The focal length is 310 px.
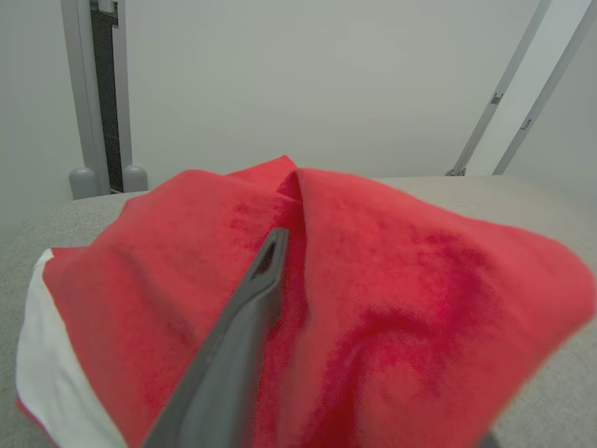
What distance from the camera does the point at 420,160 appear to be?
3.246 feet

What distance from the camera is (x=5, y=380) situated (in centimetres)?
17.3

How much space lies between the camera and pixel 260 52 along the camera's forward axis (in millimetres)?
562

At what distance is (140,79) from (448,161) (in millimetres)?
986

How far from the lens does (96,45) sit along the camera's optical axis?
457mm

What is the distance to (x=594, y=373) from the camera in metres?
0.220

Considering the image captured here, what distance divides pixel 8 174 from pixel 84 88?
0.183 meters

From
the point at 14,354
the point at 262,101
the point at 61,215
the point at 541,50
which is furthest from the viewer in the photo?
the point at 541,50

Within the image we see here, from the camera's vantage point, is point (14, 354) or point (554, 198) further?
point (554, 198)

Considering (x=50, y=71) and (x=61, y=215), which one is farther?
(x=50, y=71)

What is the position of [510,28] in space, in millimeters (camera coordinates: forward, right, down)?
(803, 609, -564)

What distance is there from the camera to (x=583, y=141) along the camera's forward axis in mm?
684

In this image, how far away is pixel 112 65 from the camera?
0.480m

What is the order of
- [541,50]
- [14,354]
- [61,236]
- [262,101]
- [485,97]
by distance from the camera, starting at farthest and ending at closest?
[485,97]
[541,50]
[262,101]
[61,236]
[14,354]

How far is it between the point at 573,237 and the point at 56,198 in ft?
2.827

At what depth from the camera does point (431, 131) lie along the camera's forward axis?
0.927 metres

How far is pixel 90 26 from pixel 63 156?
0.687 feet

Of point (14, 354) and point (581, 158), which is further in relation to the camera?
point (581, 158)

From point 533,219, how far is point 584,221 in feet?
0.528

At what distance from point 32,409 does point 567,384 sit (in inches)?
12.84

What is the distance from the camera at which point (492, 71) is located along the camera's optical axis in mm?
882

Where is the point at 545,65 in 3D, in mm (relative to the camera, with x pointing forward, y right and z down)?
(737, 657, -427)

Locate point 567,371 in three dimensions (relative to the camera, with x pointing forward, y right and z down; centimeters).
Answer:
(21.6, 21.1, 11.7)
